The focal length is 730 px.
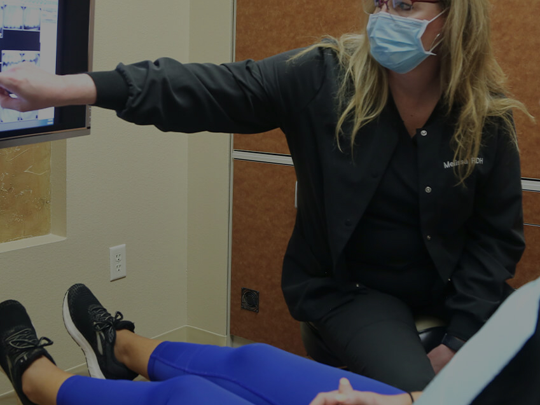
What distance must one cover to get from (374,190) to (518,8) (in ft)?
3.08

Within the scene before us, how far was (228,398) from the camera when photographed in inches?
48.6

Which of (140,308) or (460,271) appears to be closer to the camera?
(460,271)

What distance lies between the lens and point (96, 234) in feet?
8.89

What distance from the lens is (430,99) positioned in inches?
71.1

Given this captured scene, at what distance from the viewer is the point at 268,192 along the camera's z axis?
2.89 m

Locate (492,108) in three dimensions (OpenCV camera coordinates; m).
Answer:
(0.54, -0.23, 1.79)

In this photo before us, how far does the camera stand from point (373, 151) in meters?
1.76

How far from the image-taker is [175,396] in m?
1.29

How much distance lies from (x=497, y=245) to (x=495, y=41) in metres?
0.82

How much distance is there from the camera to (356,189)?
1757mm

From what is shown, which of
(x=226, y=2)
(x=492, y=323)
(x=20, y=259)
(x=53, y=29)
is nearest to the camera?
(x=492, y=323)

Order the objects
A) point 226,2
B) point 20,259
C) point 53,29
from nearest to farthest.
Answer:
point 53,29, point 20,259, point 226,2

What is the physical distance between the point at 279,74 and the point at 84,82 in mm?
501

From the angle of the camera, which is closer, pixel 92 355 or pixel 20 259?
pixel 92 355

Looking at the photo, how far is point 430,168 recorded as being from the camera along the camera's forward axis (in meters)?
1.75

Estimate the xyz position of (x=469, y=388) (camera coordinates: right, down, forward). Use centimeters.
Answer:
(24, 22, 89)

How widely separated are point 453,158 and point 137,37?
1.44 m

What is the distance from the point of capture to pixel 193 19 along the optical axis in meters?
2.98

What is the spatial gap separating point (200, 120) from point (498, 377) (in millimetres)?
992

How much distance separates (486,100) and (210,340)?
177 centimetres

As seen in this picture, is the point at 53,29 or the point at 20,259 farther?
the point at 20,259

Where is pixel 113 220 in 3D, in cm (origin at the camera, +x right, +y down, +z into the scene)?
(-59, 7, 277)
